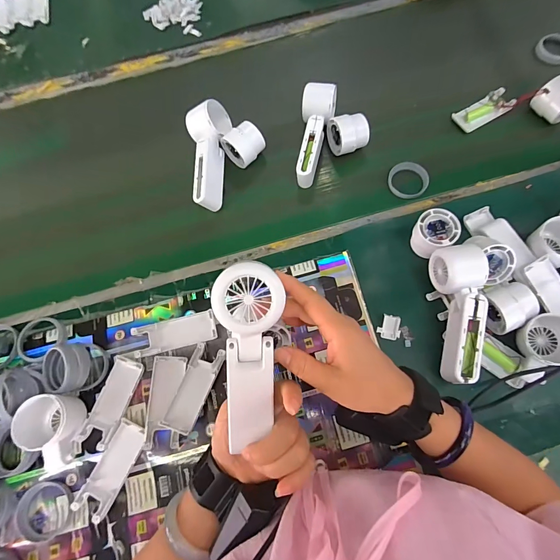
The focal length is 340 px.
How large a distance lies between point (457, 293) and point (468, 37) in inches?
19.07

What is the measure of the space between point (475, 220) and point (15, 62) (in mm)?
844

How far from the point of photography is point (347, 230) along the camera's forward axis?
19.13 inches

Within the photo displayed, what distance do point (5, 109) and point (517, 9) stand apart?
3.042 feet

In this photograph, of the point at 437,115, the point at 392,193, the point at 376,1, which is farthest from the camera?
the point at 376,1

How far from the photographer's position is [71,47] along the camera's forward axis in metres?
0.66

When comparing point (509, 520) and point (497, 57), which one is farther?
point (497, 57)

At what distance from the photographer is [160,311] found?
46.9cm

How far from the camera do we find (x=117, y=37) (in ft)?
2.18

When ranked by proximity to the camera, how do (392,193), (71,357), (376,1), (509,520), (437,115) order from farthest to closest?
(376,1) > (437,115) > (392,193) > (71,357) > (509,520)

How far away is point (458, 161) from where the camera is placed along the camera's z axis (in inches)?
21.49

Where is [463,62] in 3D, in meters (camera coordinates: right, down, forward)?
(0.315, -0.371, 0.562)

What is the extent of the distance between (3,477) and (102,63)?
0.67 meters

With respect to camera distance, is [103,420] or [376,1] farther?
[376,1]

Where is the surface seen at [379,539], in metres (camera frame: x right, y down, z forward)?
(0.069, 0.178, 0.223)

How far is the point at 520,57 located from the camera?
0.57 metres

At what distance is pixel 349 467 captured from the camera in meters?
0.38

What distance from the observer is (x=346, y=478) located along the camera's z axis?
299 mm

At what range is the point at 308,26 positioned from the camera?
0.64 meters

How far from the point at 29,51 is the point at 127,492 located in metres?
0.78

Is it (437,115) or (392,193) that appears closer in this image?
(392,193)

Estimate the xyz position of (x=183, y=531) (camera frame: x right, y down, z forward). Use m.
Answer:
(-0.086, 0.230, 0.311)

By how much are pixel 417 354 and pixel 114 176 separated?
1.949 feet
